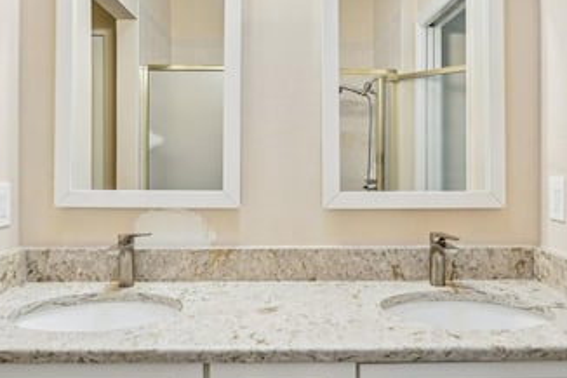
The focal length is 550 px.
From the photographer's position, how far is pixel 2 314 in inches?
53.8

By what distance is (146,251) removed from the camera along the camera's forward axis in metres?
1.68

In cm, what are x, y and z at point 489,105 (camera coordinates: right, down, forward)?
(64, -26, 165)

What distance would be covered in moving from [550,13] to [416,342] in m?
1.08

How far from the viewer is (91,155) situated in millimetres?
1691

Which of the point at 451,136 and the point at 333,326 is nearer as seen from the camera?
the point at 333,326

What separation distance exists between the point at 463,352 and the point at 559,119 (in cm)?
81

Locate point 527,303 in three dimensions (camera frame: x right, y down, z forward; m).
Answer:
(0.64, 0.30, 1.41)

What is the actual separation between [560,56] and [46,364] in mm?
1506

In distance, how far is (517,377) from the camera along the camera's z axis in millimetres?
1110

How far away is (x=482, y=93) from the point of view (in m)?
1.66

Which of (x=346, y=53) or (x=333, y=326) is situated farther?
(x=346, y=53)

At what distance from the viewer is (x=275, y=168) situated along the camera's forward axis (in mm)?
1693

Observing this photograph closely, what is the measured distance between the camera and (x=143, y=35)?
1.67m

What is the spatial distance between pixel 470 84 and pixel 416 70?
0.18 metres

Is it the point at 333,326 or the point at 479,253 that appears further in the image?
the point at 479,253

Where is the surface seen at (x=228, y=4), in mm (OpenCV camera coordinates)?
(-164, -560, 1646)

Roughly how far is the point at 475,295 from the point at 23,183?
138 cm

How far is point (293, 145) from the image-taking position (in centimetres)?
169

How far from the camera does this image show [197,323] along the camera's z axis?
4.20 ft

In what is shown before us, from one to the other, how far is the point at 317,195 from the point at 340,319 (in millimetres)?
494
